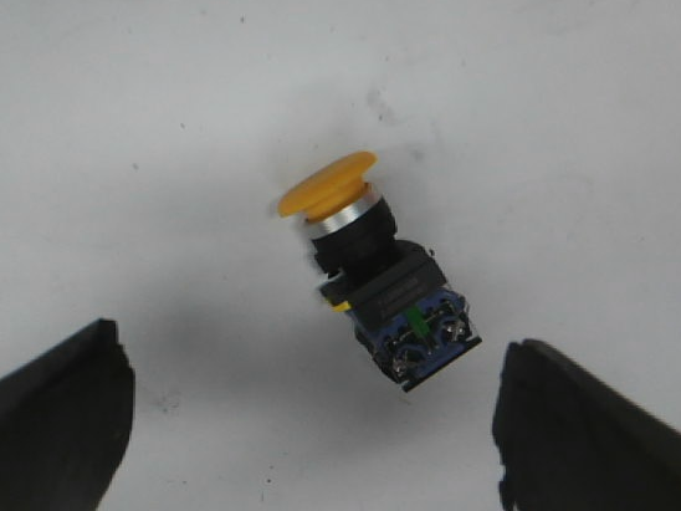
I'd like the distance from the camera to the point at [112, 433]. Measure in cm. 10.6 centimetres
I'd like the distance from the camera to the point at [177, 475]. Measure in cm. 22.1 centimetres
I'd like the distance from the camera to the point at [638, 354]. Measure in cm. 24.8 centimetres
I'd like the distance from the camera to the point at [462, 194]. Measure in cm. 23.4 centimetres
